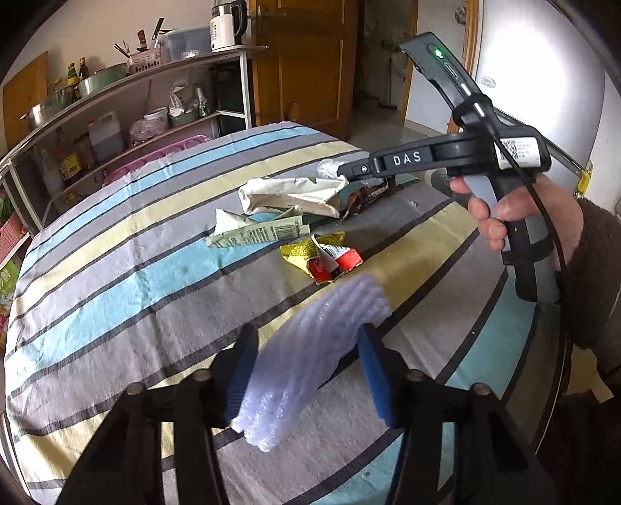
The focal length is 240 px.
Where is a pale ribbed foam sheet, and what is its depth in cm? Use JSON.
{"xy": [311, 350], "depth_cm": 11.1}
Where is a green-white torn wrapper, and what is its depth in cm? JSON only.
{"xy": [252, 231], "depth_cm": 17.9}
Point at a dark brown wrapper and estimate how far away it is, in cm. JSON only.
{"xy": [365, 198], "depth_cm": 21.6}
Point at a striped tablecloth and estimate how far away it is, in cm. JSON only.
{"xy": [117, 272], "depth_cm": 16.7}
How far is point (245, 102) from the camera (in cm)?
82.6
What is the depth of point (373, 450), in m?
0.094
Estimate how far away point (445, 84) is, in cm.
9.5
